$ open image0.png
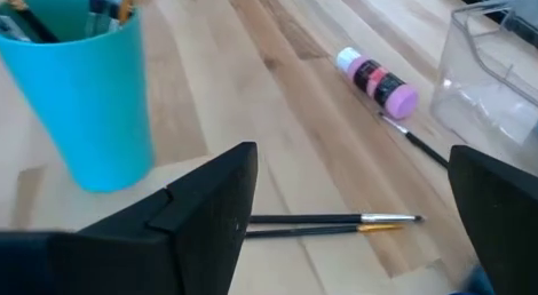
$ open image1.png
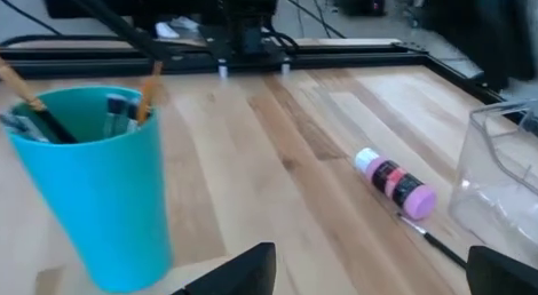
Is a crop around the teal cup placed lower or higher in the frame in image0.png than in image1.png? higher
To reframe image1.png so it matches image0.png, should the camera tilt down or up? down
